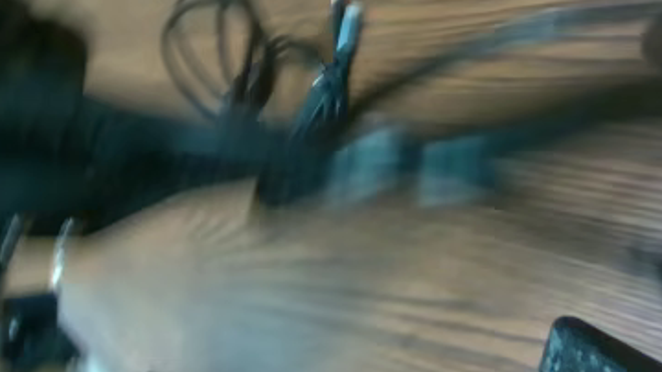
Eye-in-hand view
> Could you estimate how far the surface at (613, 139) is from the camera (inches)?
About 10.2 in.
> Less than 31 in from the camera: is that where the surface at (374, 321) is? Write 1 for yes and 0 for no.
1
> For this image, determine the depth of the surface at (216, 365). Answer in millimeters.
The depth is 533 mm.
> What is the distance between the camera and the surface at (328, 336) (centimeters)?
I'd estimate 41.1 cm.
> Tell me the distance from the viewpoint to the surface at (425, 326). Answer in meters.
Somewhere near 0.344 m.
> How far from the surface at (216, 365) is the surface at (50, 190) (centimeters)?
Roughly 45.0 cm in a straight line.
